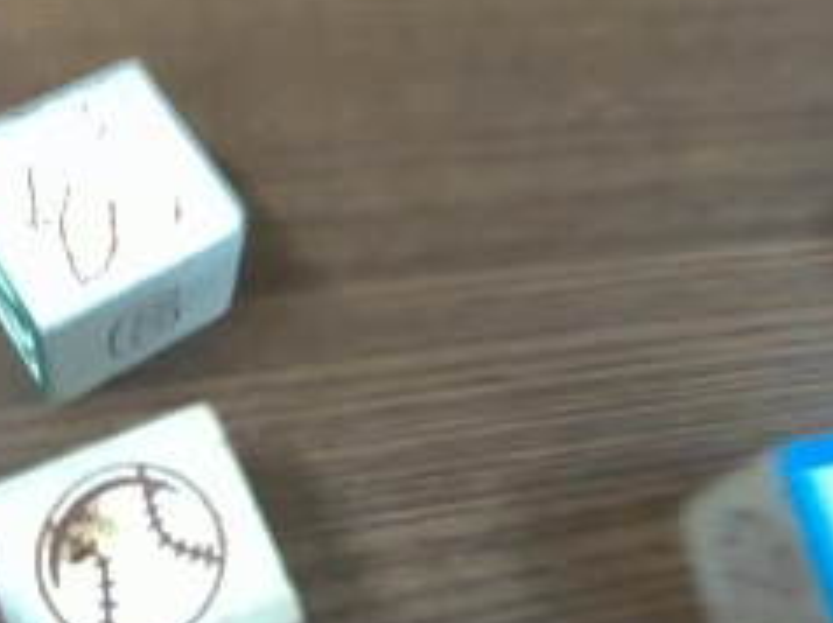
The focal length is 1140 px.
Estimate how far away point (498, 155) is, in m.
0.203
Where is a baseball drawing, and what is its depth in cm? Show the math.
Position in the image: (127, 558)
Opposite edges: (67, 492), (196, 621)
Apparent size = √((196 - 67)² + (621 - 492)²) = 182 px
Actual size ≈ 2.1 cm
Depth = focal length · actual size / apparent size = 1140 · 2.1 / 182 = 13.2 cm
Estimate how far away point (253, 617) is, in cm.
12.9
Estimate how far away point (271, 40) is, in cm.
20.8
